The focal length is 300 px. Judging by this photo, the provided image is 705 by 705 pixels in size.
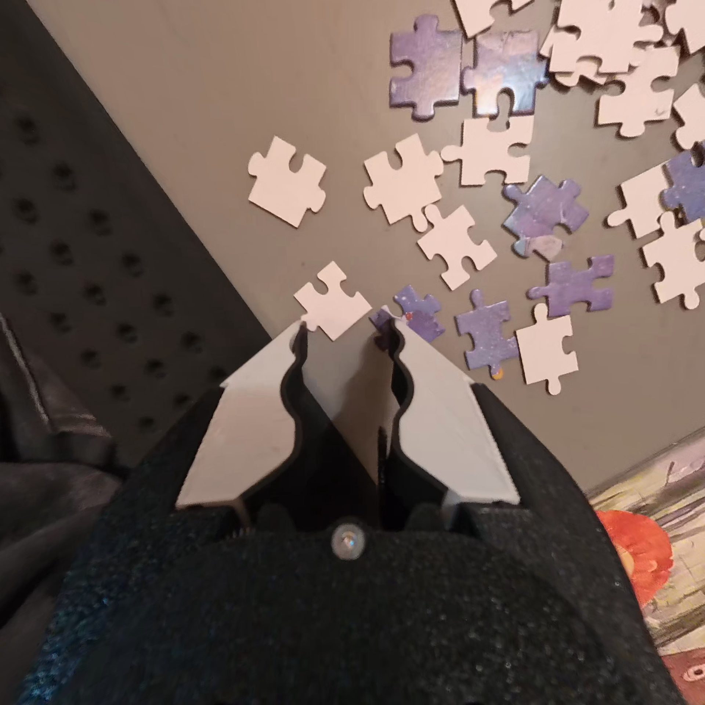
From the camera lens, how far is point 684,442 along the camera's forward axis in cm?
16.7

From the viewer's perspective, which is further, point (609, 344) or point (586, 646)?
point (609, 344)

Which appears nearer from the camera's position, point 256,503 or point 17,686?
point 256,503

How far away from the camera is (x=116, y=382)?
14.7 centimetres

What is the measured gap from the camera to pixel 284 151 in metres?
0.140

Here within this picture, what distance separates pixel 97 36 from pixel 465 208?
18.4cm

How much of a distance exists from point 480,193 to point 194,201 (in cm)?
14.0

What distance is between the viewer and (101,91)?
5.40 inches

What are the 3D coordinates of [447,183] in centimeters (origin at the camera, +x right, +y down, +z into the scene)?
(4.6, -8.1, 14.2)

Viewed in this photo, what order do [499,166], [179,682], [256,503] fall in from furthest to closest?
1. [499,166]
2. [256,503]
3. [179,682]

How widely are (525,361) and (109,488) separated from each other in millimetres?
283

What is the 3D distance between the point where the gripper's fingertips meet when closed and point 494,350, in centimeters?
7.8

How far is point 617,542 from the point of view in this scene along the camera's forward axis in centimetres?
18.1

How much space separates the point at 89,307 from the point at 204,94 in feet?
0.370

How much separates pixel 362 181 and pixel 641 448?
212 millimetres

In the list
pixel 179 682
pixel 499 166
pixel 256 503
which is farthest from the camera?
pixel 499 166

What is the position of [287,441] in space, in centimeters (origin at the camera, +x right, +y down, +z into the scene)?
(-1.6, 2.2, 7.4)

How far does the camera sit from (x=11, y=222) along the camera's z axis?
131 millimetres

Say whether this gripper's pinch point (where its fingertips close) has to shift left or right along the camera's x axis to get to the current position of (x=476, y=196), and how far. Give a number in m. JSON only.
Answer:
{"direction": "right", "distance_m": 0.061}

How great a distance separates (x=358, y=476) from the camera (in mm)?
169

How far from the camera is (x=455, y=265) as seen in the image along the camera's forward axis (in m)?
0.149

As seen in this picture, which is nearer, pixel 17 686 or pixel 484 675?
pixel 484 675

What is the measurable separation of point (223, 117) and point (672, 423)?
283 millimetres

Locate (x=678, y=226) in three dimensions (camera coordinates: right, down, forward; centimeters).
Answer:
(15.8, -6.1, 14.3)

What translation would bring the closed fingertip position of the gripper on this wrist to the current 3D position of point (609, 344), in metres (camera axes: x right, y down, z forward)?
(0.137, 0.011, 0.004)

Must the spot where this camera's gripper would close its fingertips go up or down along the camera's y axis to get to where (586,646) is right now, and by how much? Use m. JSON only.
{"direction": "down", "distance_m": 0.055}

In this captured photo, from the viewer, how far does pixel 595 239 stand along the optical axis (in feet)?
0.479
